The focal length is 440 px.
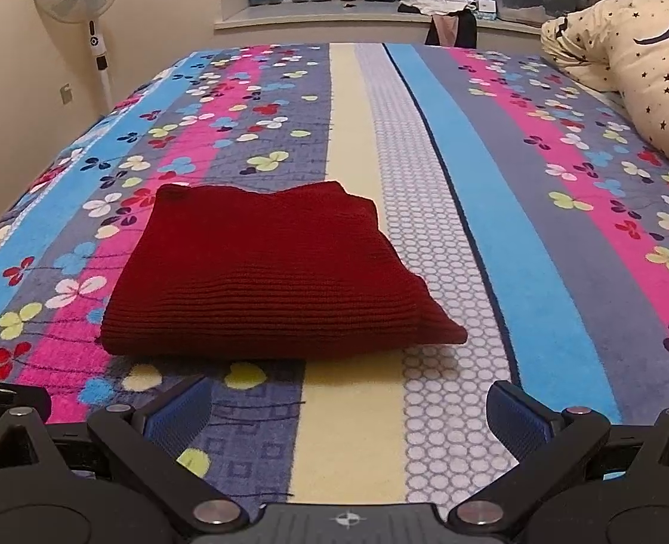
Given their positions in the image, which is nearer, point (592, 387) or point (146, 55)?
point (592, 387)

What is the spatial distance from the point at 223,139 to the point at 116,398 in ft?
1.97

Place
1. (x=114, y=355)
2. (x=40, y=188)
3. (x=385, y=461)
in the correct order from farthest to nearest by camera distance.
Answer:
(x=40, y=188) > (x=114, y=355) > (x=385, y=461)

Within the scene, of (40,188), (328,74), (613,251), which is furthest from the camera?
(328,74)

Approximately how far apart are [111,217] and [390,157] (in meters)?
0.48

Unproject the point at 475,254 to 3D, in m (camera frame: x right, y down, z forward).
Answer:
(0.178, -0.023, 0.546)

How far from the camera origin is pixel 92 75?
6.175 ft

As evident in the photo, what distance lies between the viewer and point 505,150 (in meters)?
0.80

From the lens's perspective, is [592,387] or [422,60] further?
[422,60]

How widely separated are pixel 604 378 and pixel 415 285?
22.7 cm

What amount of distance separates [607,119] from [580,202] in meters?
0.55

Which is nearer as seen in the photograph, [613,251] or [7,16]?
[613,251]

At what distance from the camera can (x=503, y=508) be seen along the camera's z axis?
0.06m

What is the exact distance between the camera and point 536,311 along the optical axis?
1.523ft

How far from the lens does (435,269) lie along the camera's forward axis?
521mm

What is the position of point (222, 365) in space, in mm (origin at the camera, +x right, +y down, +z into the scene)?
(-108, 90, 416)

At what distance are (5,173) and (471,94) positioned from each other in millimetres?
1736

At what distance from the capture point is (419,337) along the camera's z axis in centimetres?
38.1

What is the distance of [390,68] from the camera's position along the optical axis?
124.4 cm

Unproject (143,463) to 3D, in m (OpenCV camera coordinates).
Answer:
(-0.034, 0.033, 0.068)

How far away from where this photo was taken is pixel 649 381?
0.38 metres

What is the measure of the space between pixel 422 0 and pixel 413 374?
211.0 cm

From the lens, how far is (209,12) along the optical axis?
1828 mm
